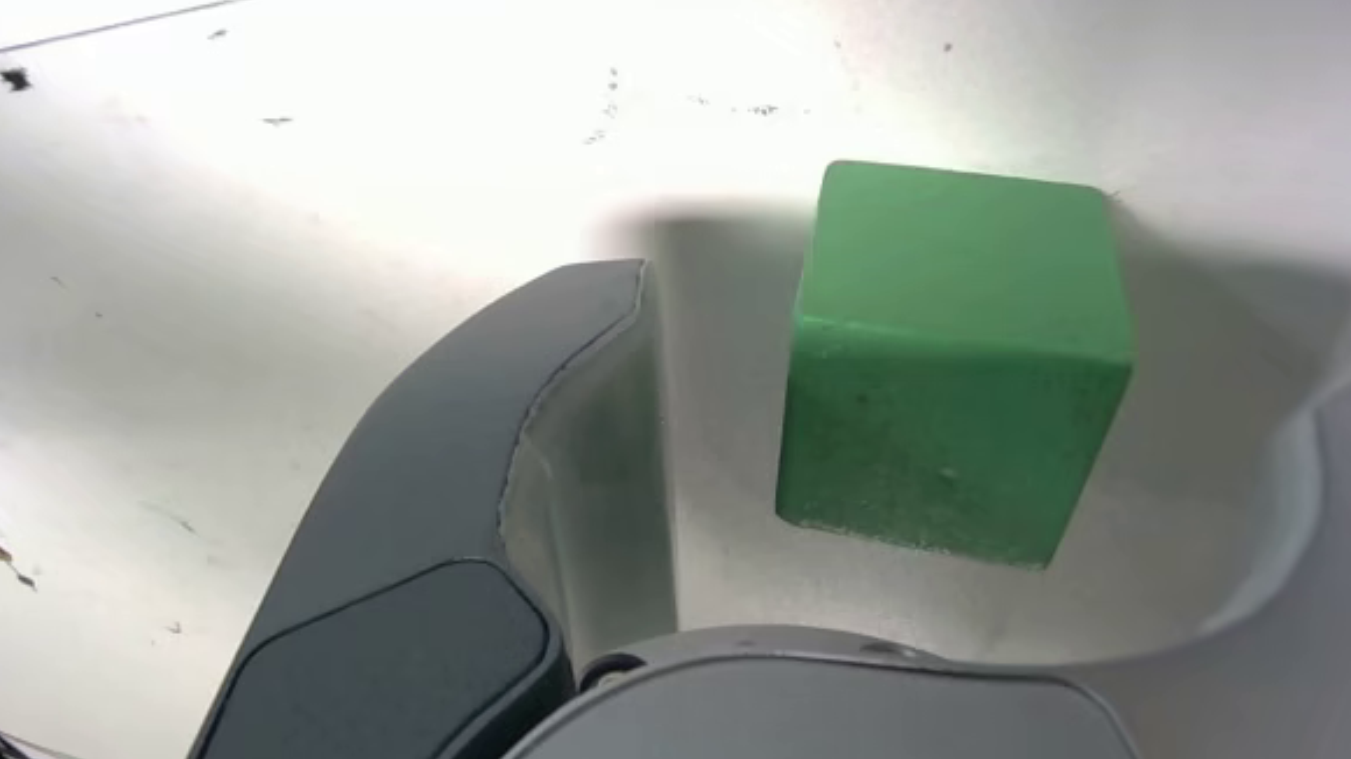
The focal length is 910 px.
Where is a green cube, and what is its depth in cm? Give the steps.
Pixel: (963, 352)
Endpoints: (793, 347), (1127, 384)
Apparent size = √((1127 − 793)² + (384 − 347)²) = 336 px
Real size ≈ 3.7 cm
Depth = focal length × real size / apparent size = 910 × 3.7 / 336 = 10.0 cm
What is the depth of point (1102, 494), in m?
0.168
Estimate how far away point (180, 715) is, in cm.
37.5
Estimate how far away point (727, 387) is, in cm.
17.5
